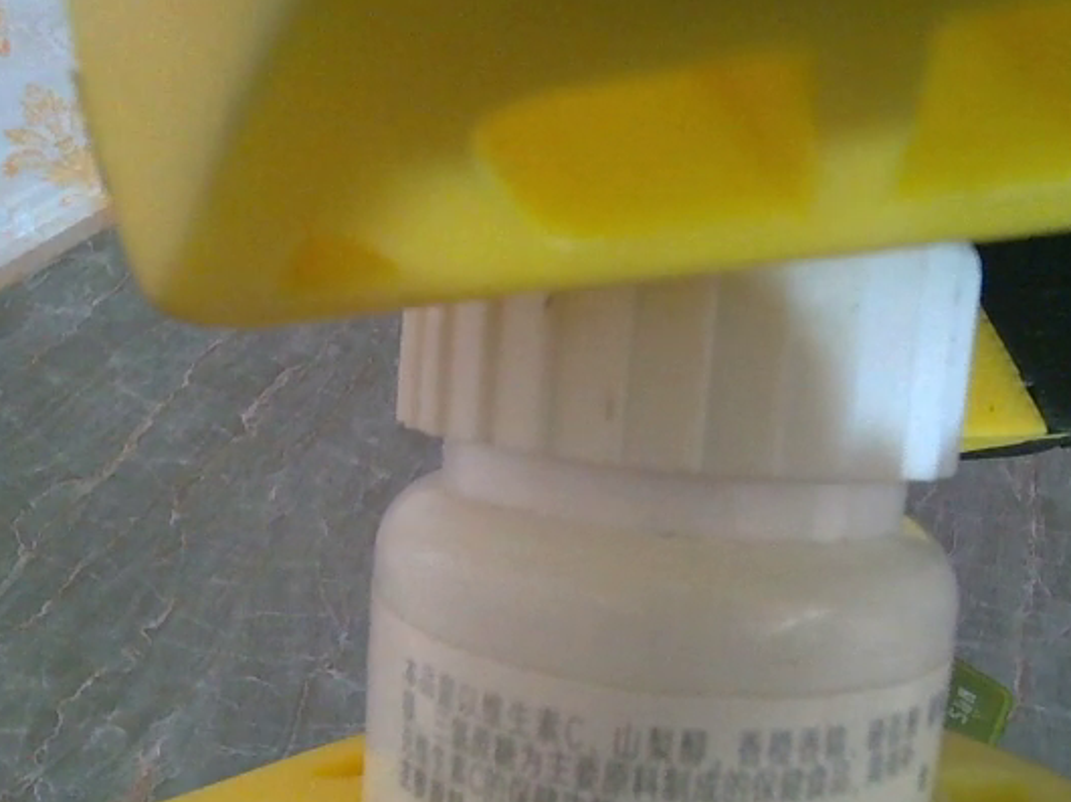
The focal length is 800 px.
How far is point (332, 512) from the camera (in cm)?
32.1
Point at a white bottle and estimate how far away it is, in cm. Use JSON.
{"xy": [667, 613], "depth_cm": 4.8}
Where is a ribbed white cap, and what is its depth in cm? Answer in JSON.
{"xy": [811, 370], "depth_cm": 4.9}
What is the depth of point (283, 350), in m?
0.366
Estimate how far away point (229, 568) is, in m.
0.305
